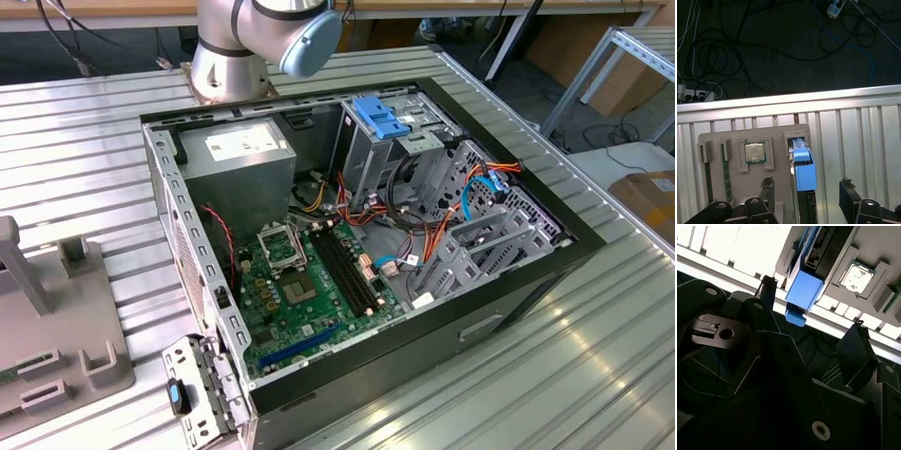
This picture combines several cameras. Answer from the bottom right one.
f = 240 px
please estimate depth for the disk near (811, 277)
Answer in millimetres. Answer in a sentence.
In camera coordinates, the disk near (811, 277) has a depth of 174 mm.
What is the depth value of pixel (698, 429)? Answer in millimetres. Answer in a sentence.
Looking through the camera, pixel (698, 429) is about 60 mm away.
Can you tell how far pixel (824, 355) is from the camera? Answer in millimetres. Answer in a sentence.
The camera is separated from pixel (824, 355) by 1376 mm.
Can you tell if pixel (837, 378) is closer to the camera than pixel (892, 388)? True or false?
false
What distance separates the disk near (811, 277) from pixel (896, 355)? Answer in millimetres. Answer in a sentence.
A straight line from the disk near (811, 277) to pixel (896, 355) would be 280 mm long.
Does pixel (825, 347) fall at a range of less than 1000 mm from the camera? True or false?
false
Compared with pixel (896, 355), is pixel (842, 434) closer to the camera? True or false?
true
